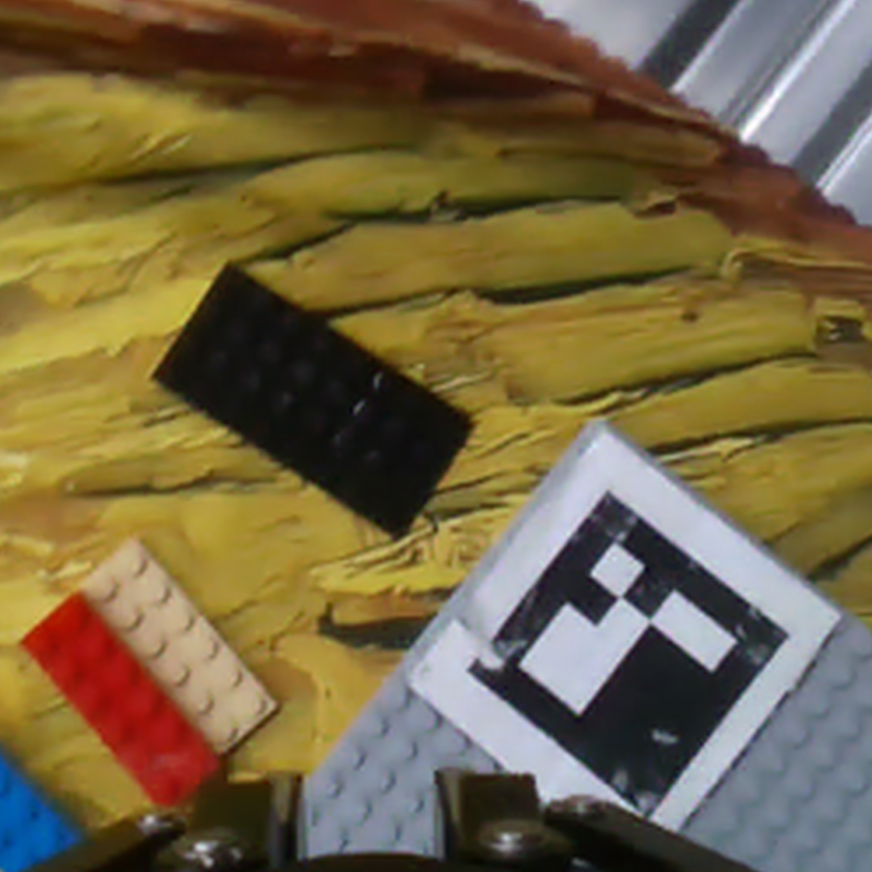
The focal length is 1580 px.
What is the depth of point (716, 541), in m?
0.34
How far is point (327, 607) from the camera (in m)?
0.34
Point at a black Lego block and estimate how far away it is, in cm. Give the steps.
Position in the image: (260, 362)
Endpoints: (194, 319), (439, 482)
Size in pixels = √((439 - 194)² + (482 - 319)²) = 294 px
Actual size ≈ 6.3 cm
Distance from the camera = focal length × actual size / size in pixels = 1580 × 6.3 / 294 = 33.9 cm
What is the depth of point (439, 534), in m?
0.34
